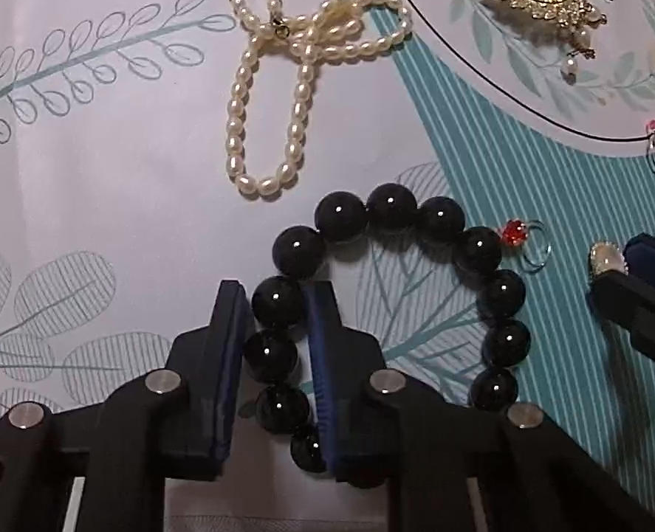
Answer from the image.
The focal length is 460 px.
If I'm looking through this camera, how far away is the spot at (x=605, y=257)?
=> The camera is 14.8 cm from the spot at (x=605, y=257).
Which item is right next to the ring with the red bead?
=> the black bead bracelet
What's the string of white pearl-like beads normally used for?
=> It's normally worn as jewelry.
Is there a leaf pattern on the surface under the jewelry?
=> Yes, the surface has leaves printed on it.
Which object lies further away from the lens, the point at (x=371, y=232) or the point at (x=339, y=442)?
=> Farther: the point at (x=371, y=232)
